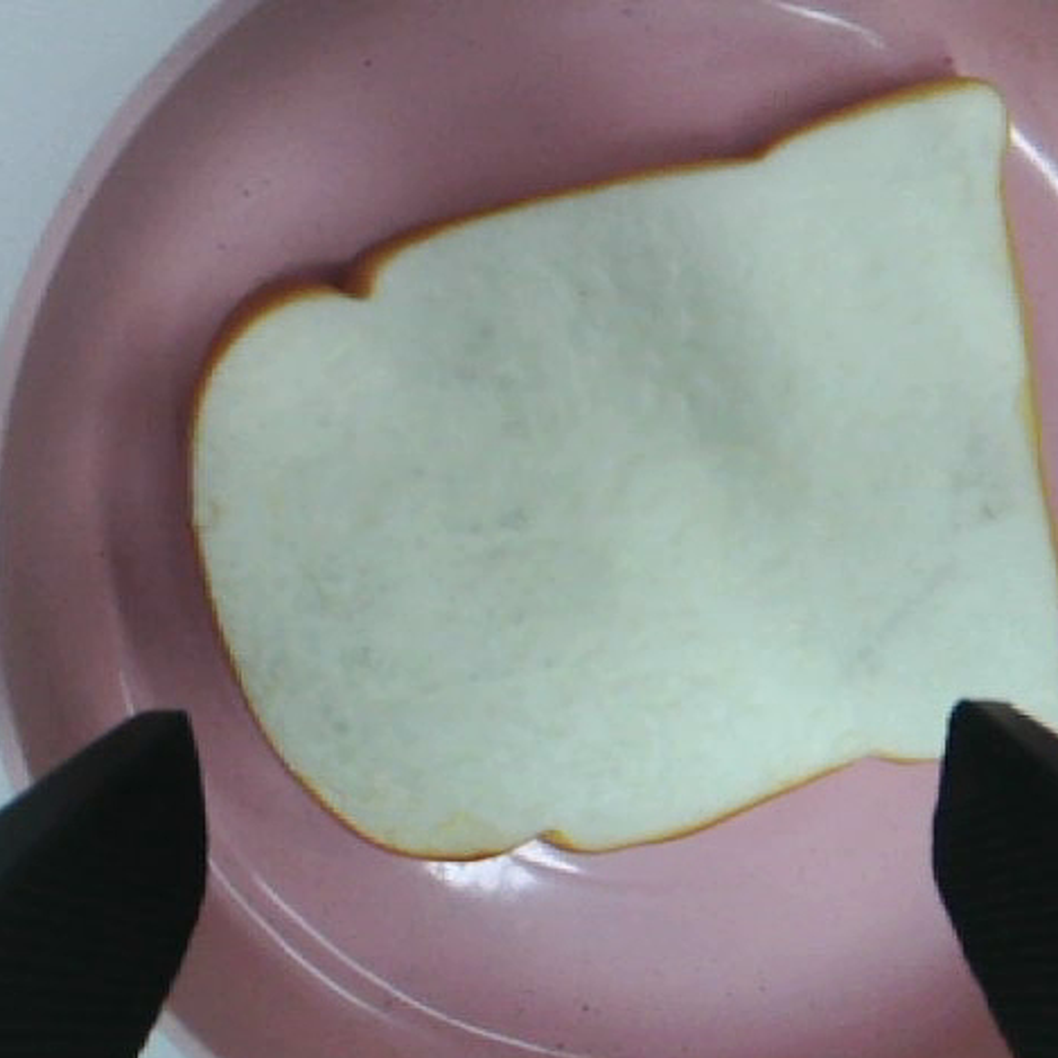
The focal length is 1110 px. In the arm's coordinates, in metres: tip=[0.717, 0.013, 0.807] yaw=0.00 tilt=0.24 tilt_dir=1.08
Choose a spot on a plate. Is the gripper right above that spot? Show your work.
Plate: at (777, 946)
Spot straight below the gripper: (525, 653)
Offset right in the picture: about 0.048 m
Offset up in the picture: about -0.061 m
Picture right, in the arm's axes = (cos(yaw), sin(yaw)) = (cos(0.00), sin(0.00)) = (1.000, 0.000)
Picture up, in the arm's axes = (-sin(yaw), cos(yaw)) = (0.000, 1.000)
Move = offset right * picture right + offset up * picture up = 0.048 * (1.000, 0.000) + (-0.061) * (0.000, 1.000) = (0.048, -0.061) m
Target = tip + move = (0.717, 0.013) + (0.048, -0.061) = (0.765, -0.048) m
Length of the move = sqrt(0.048^2 + (-0.061)^2) = 0.078 m
Lined up (within 0.02 m)? 0.078 >= 0.02, so no
